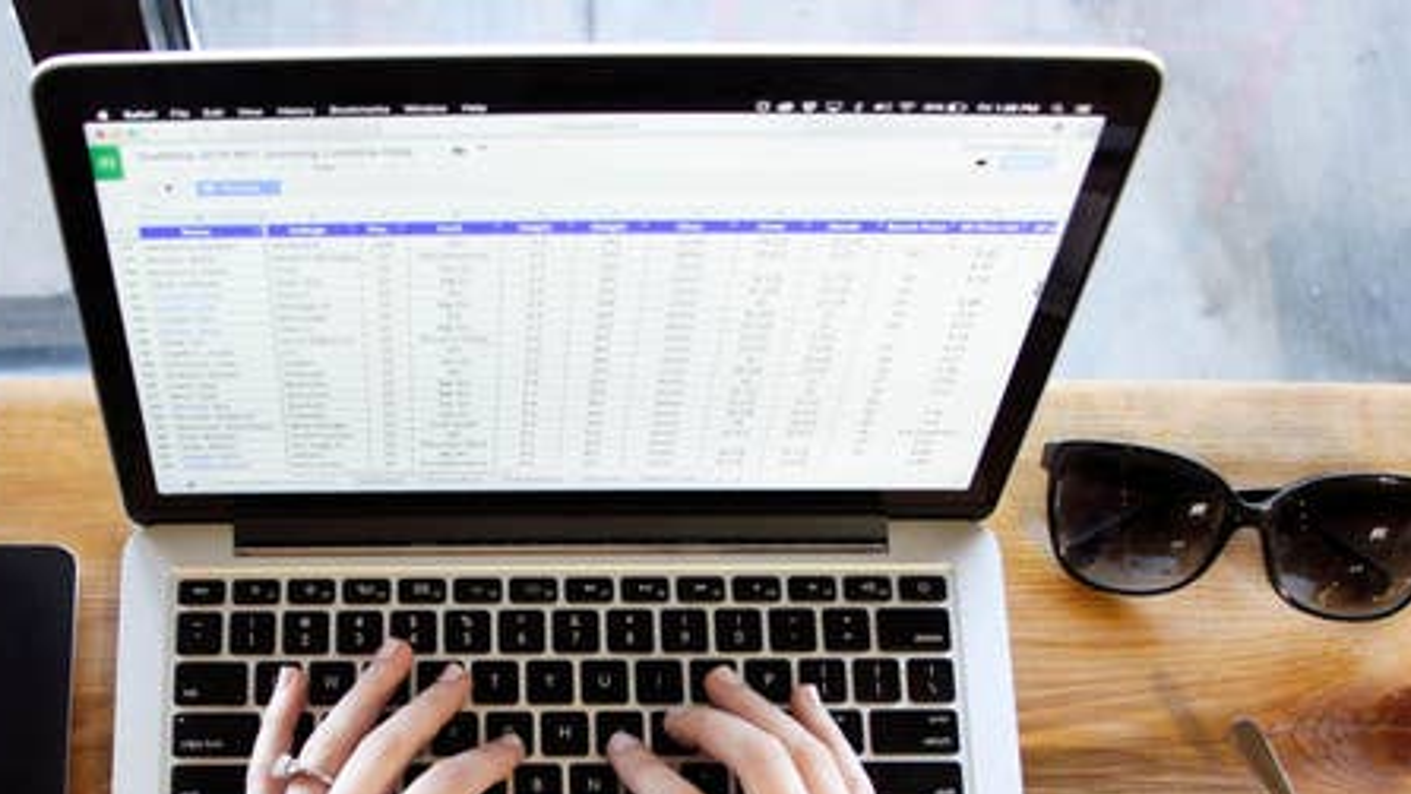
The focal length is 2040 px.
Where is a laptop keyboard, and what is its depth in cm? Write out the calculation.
Location: (577, 691)
Edges: (172, 691), (950, 691)
Size in pixels = 950 - 172 = 778 px
True size ~ 27.4 cm
Depth = focal length * true size / size in pixels = 2040 * 27.4 / 778 = 71.8 cm
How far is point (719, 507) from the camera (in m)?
0.720
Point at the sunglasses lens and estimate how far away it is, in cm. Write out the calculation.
Location: (1134, 517)
Edges: (1051, 498), (1219, 536)
Size in pixels = sqrt((1219 - 1051)**2 + (536 - 498)**2) = 172 px
True size ~ 6.3 cm
Depth = focal length * true size / size in pixels = 2040 * 6.3 / 172 = 74.7 cm
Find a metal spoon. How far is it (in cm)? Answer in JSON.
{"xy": [1273, 779], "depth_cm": 69.8}
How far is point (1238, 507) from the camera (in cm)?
74.6
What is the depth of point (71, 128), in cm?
57.5
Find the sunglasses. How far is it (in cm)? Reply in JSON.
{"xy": [1200, 517], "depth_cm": 74.5}
